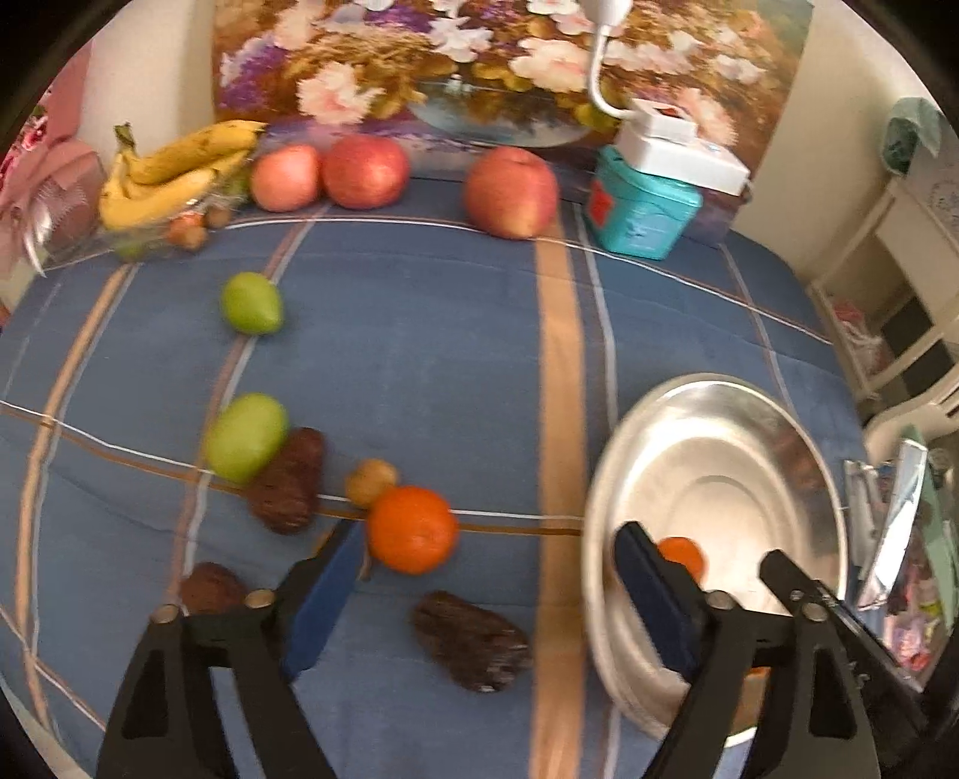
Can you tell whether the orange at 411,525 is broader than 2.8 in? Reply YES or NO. NO
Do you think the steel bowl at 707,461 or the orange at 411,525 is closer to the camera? the orange
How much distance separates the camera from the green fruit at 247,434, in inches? 6.0 in
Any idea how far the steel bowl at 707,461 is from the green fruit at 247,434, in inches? 10.8 in
